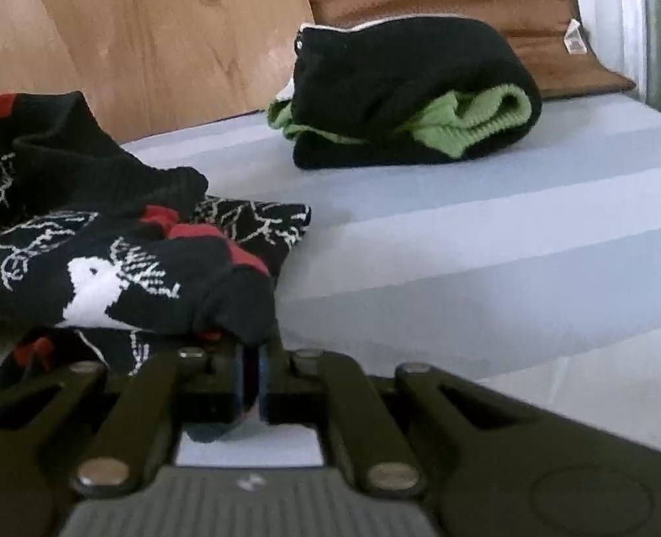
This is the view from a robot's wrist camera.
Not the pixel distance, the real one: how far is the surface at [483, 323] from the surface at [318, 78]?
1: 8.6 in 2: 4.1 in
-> 1: 8.6 in
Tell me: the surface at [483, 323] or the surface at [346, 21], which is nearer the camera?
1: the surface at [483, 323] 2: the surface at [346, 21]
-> 1: the surface at [483, 323]
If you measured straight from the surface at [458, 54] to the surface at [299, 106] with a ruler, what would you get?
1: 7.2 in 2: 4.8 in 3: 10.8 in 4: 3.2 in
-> 2: 4.8 in
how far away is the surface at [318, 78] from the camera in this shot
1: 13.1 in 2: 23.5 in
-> 1: 13.1 in
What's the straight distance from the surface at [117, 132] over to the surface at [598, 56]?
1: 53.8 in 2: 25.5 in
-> 2: 25.5 in
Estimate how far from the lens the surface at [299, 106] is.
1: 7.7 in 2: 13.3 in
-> 2: 13.3 in
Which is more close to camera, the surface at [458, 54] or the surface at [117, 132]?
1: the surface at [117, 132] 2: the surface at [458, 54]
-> 2: the surface at [458, 54]
